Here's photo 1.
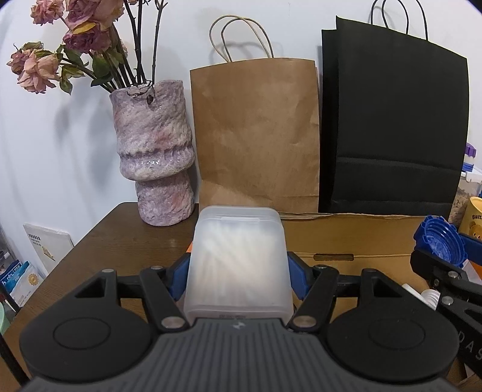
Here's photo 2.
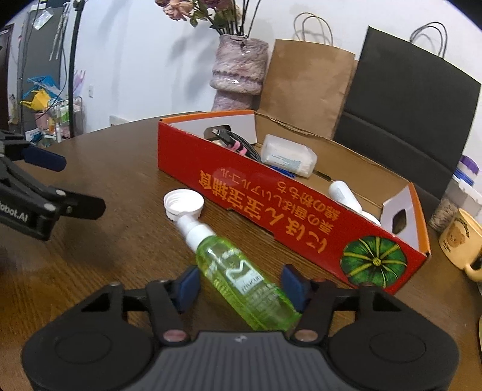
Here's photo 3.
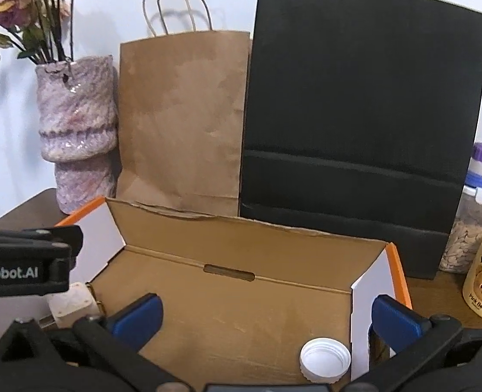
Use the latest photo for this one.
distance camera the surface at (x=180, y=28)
roughly 44 centimetres
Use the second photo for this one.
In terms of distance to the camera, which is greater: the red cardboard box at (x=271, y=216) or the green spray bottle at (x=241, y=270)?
the red cardboard box
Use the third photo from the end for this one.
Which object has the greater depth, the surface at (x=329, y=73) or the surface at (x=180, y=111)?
the surface at (x=180, y=111)
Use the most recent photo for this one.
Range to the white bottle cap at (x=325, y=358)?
roughly 23 centimetres
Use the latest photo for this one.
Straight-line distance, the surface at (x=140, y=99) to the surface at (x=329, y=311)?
roughly 38 centimetres
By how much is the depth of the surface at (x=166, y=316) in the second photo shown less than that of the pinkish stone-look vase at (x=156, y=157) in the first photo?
26 centimetres
